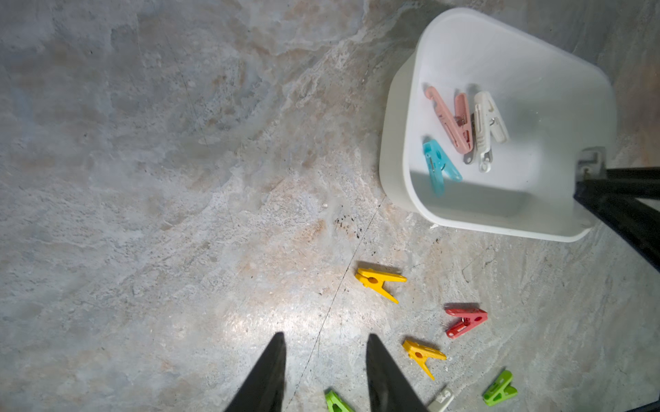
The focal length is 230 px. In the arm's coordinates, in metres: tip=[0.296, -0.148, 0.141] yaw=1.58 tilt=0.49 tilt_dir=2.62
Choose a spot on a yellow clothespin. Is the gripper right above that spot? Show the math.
Yellow clothespin: pixel (372, 278)
Going straight down, the gripper lands at: (289, 259)
Error right in the image ≈ 0.086 m
Error up in the image ≈ -0.024 m
Image right, in the arm's axes = (cos(yaw), sin(yaw)) = (cos(1.58), sin(1.58)) = (-0.009, 1.000)
Image up, in the arm's axes = (-sin(yaw), cos(yaw)) = (-1.000, -0.009)
Move = error right × image right + error up × image up = 0.086 × (-0.009, 1.000) + (-0.024) × (-1.000, -0.009) = (0.023, 0.086) m
Goal = tip + move = (0.296, -0.148) + (0.023, 0.086) = (0.319, -0.062) m
Distance to move = √(0.023² + 0.086²) = 0.089 m
Lined up (within 0.02 m)? 0.089 ≥ 0.02, so no
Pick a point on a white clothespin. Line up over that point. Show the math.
White clothespin: pixel (489, 123)
Going straight down, the gripper lands at: (289, 259)
Error right in the image ≈ 0.216 m
Error up in the image ≈ 0.131 m
Image right, in the arm's axes = (cos(yaw), sin(yaw)) = (cos(1.58), sin(1.58)) = (-0.009, 1.000)
Image up, in the arm's axes = (-sin(yaw), cos(yaw)) = (-1.000, -0.009)
Move = error right × image right + error up × image up = 0.216 × (-0.009, 1.000) + 0.131 × (-1.000, -0.009) = (-0.133, 0.215) m
Goal = tip + move = (0.296, -0.148) + (-0.133, 0.215) = (0.163, 0.067) m
Distance to move = √((-0.133)² + 0.215²) = 0.253 m
Already lined up (within 0.02 m)? 0.253 ≥ 0.02, so no
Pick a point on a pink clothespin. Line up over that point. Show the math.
Pink clothespin: pixel (457, 125)
Going straight down, the gripper lands at: (289, 259)
Error right in the image ≈ 0.190 m
Error up in the image ≈ 0.133 m
Image right, in the arm's axes = (cos(yaw), sin(yaw)) = (cos(1.58), sin(1.58)) = (-0.009, 1.000)
Image up, in the arm's axes = (-sin(yaw), cos(yaw)) = (-1.000, -0.009)
Move = error right × image right + error up × image up = 0.190 × (-0.009, 1.000) + 0.133 × (-1.000, -0.009) = (-0.135, 0.189) m
Goal = tip + move = (0.296, -0.148) + (-0.135, 0.189) = (0.161, 0.041) m
Distance to move = √((-0.135)² + 0.189²) = 0.232 m
Already lined up (within 0.02 m)? 0.232 ≥ 0.02, so no
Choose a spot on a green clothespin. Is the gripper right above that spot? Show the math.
Green clothespin: pixel (500, 391)
Going straight down, the gripper lands at: (289, 259)
Error right in the image ≈ 0.268 m
Error up in the image ≈ -0.178 m
Image right, in the arm's axes = (cos(yaw), sin(yaw)) = (cos(1.58), sin(1.58)) = (-0.009, 1.000)
Image up, in the arm's axes = (-sin(yaw), cos(yaw)) = (-1.000, -0.009)
Move = error right × image right + error up × image up = 0.268 × (-0.009, 1.000) + (-0.178) × (-1.000, -0.009) = (0.176, 0.270) m
Goal = tip + move = (0.296, -0.148) + (0.176, 0.270) = (0.472, 0.122) m
Distance to move = √(0.176² + 0.270²) = 0.322 m
Lined up (within 0.02 m)? 0.322 ≥ 0.02, so no
